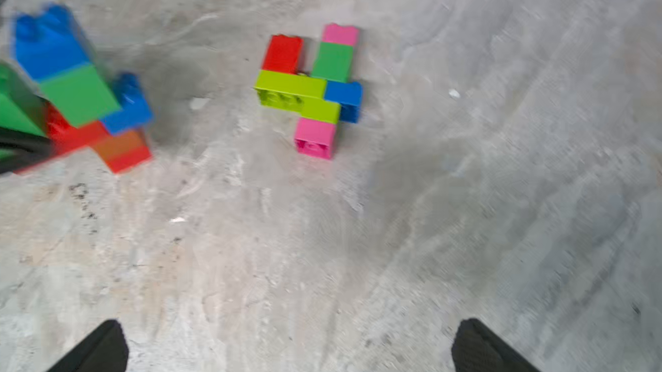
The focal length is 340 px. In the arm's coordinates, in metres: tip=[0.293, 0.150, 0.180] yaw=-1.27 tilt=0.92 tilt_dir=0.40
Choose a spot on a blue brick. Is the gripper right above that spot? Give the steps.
Blue brick: at (344, 93)
Going straight down, the gripper lands at: (313, 328)
Offset right in the image ≈ 0.035 m
Offset up in the image ≈ 0.177 m
Image right, in the arm's axes = (cos(yaw), sin(yaw)) = (cos(-1.27), sin(-1.27)) = (0.296, -0.955)
Image up, in the arm's axes = (-sin(yaw), cos(yaw)) = (0.955, 0.296)
Move = offset right * image right + offset up * image up = 0.035 * (0.296, -0.955) + 0.177 * (0.955, 0.296) = (0.179, 0.019) m
Target = tip + move = (0.293, 0.150) + (0.179, 0.019) = (0.472, 0.169) m
Distance to move = sqrt(0.179^2 + 0.019^2) = 0.180 m
Lined up (within 0.02 m)? 0.180 >= 0.02, so no
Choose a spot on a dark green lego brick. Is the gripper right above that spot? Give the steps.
Dark green lego brick: at (78, 91)
Going straight down, the gripper lands at: (313, 328)
Offset right in the image ≈ -0.136 m
Offset up in the image ≈ 0.124 m
Image right, in the arm's axes = (cos(yaw), sin(yaw)) = (cos(-1.27), sin(-1.27)) = (0.296, -0.955)
Image up, in the arm's axes = (-sin(yaw), cos(yaw)) = (0.955, 0.296)
Move = offset right * image right + offset up * image up = -0.136 * (0.296, -0.955) + 0.124 * (0.955, 0.296) = (0.078, 0.167) m
Target = tip + move = (0.293, 0.150) + (0.078, 0.167) = (0.371, 0.317) m
Distance to move = sqrt(0.078^2 + 0.167^2) = 0.184 m
Lined up (within 0.02 m)? 0.184 >= 0.02, so no
